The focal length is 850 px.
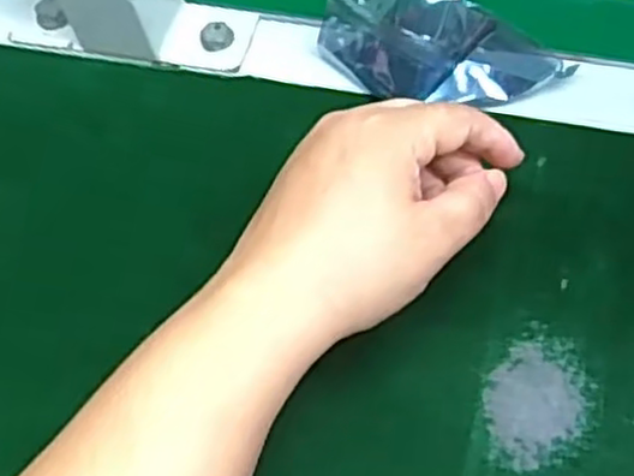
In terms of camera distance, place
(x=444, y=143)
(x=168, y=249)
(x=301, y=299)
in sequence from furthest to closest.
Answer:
1. (x=168, y=249)
2. (x=444, y=143)
3. (x=301, y=299)

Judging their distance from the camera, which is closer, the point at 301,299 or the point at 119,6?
the point at 301,299

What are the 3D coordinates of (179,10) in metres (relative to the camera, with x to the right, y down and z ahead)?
(-0.068, -0.116, 0.448)

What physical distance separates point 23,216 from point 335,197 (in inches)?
7.18

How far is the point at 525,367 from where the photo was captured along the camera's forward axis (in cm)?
33.5

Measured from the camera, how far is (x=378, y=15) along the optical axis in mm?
392

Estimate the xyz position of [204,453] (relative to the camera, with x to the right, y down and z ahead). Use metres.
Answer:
(-0.032, 0.064, 0.269)

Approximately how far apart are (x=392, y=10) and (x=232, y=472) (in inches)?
8.61

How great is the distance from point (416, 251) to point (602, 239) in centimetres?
12.0

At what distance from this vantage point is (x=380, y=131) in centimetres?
29.3

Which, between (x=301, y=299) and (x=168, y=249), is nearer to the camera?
(x=301, y=299)

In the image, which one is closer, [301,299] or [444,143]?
[301,299]

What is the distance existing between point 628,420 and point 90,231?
0.806 feet

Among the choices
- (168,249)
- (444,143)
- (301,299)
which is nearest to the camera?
(301,299)

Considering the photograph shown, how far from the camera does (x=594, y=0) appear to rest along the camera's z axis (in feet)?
1.492

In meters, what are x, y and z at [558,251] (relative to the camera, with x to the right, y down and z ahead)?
(0.105, 0.006, 0.362)

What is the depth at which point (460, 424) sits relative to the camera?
1.072 feet

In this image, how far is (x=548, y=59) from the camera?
16.27 inches

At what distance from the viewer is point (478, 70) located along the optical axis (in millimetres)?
403

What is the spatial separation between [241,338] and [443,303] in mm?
105

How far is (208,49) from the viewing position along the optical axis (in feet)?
1.450

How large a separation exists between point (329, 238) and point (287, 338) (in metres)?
0.034

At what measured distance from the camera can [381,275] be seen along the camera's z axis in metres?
0.283
